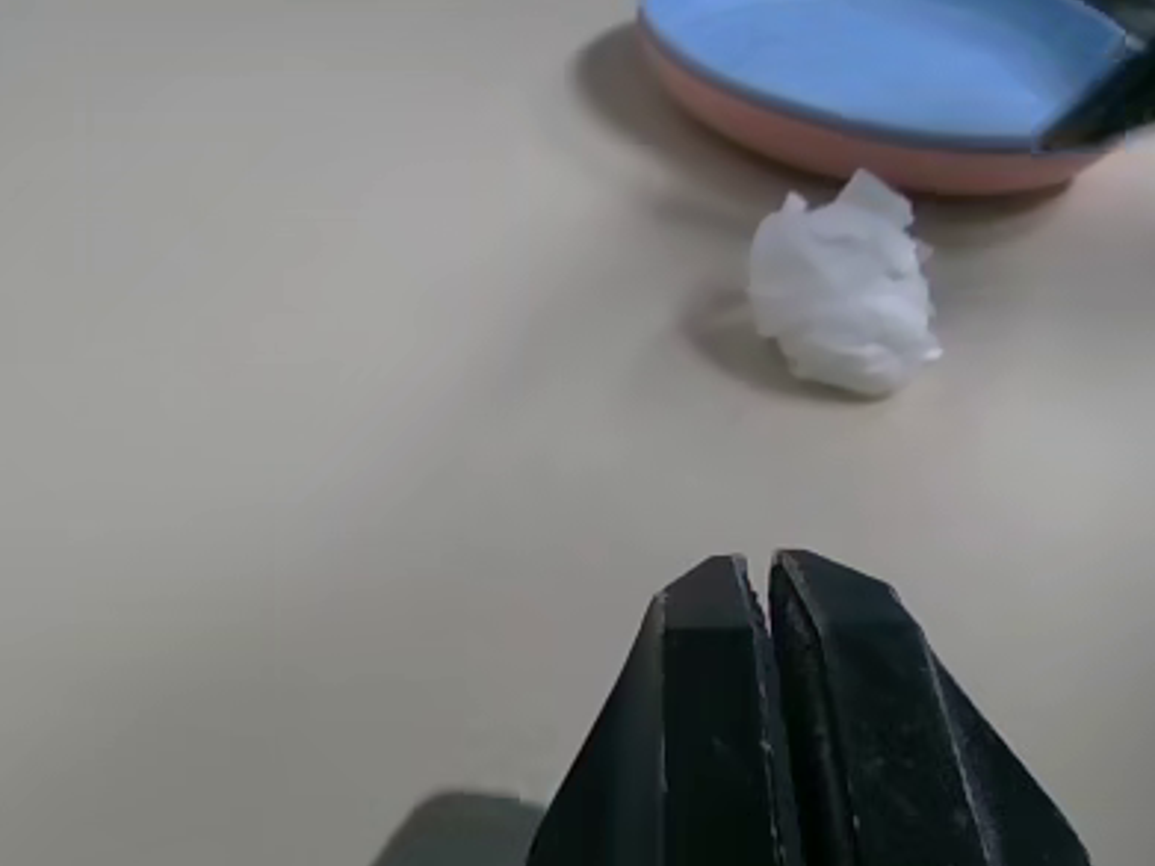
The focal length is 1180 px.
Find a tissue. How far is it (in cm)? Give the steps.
Pixel: (840, 291)
Edges: (815, 212), (876, 394)
Span in the image = sqrt((876 - 815)^2 + (394 - 212)^2) = 192 px
True span ≈ 4.8 cm
Depth = focal length * true span / span in the image = 1180 * 4.8 / 192 = 29.5 cm
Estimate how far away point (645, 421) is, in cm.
28.2
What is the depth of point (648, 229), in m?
0.36
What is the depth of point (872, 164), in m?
0.37
